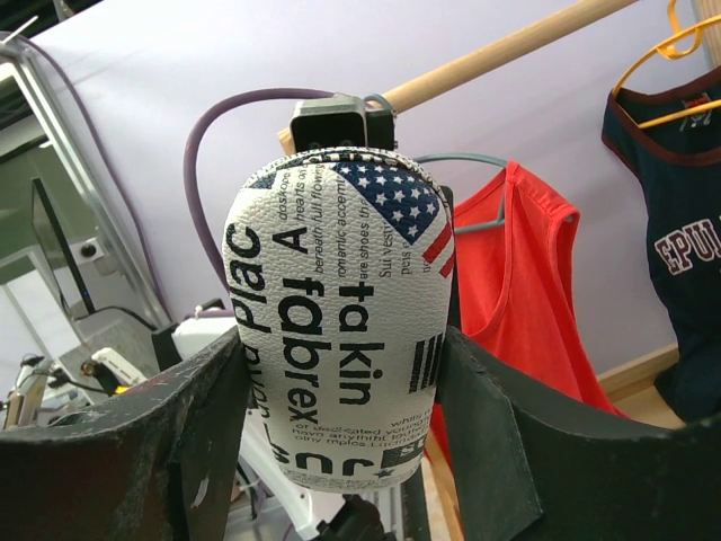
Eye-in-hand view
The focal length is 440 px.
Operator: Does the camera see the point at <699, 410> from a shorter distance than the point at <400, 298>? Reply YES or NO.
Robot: NO.
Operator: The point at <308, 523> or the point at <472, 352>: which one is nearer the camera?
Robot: That's the point at <472, 352>.
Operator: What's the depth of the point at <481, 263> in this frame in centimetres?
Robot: Looks like 48.8 centimeters.
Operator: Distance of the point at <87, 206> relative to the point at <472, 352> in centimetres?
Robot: The distance is about 85.2 centimeters.
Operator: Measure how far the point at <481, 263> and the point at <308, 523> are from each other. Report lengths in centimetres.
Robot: Approximately 35.7 centimeters.
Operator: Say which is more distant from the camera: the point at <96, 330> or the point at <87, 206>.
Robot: The point at <96, 330>, by depth.
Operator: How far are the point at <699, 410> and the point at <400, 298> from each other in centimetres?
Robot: approx 65.0 centimeters
